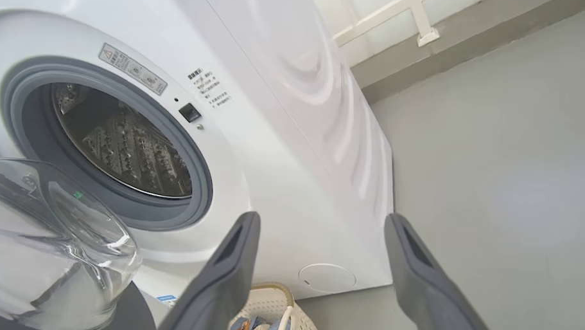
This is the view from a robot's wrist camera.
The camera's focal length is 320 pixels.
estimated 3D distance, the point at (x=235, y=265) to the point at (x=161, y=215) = 22.2 inches
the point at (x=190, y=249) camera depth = 24.5 inches
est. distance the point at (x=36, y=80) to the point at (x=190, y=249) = 14.4 inches
